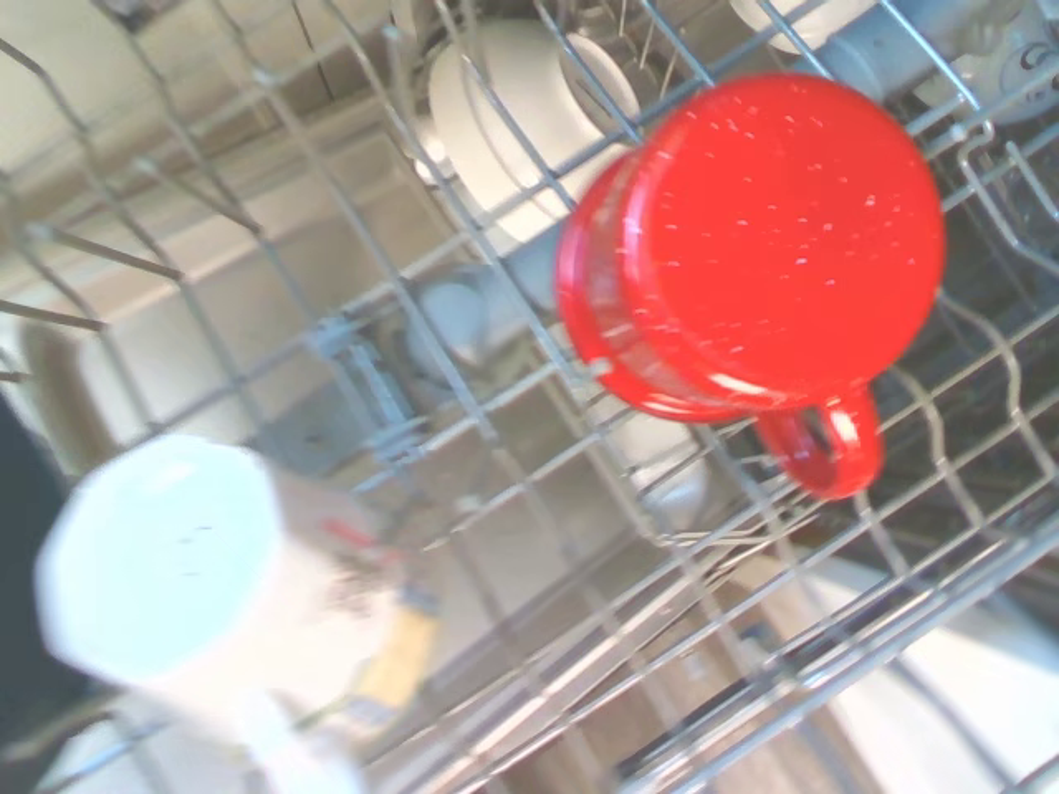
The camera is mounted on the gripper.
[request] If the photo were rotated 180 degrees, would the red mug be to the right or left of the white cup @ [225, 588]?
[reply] left
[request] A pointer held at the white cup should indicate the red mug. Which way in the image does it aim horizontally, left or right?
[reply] right
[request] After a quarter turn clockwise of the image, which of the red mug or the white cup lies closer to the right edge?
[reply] the red mug
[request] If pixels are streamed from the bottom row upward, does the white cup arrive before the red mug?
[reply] yes
